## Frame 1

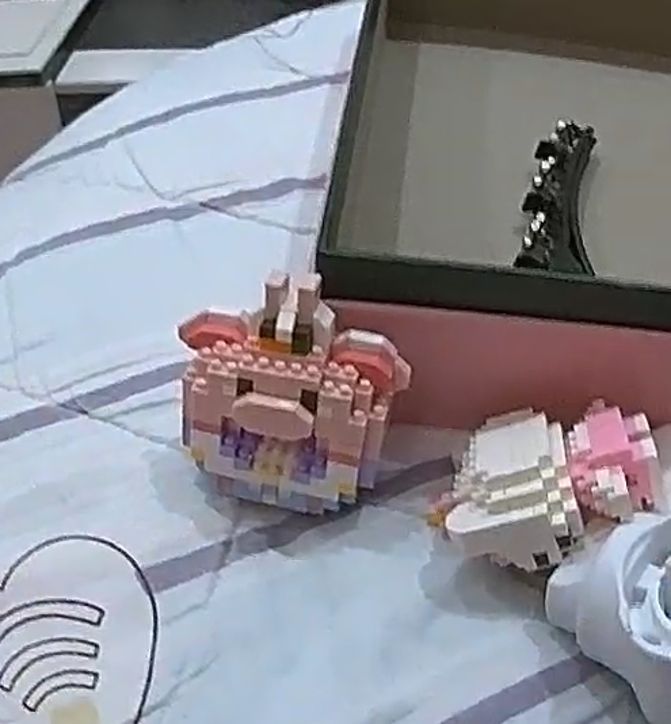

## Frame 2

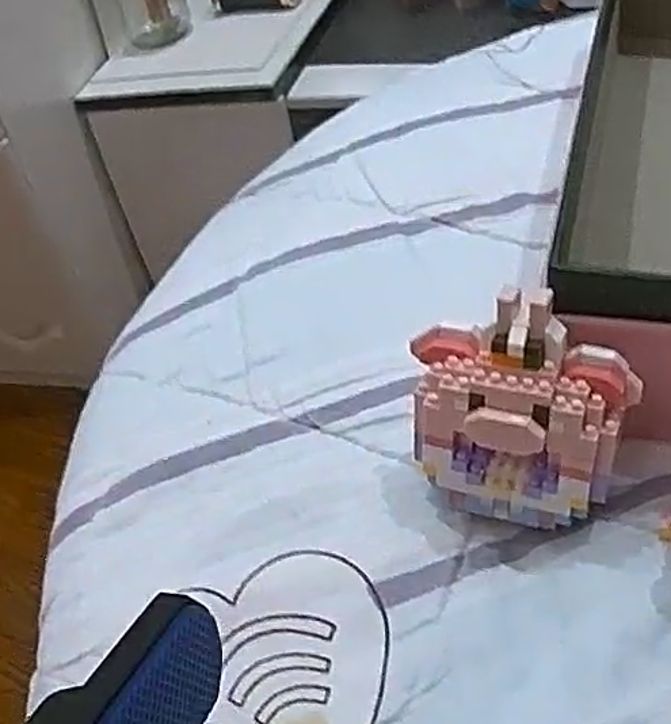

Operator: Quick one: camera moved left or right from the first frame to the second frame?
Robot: Left.
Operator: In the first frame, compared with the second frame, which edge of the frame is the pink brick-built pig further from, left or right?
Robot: Right.
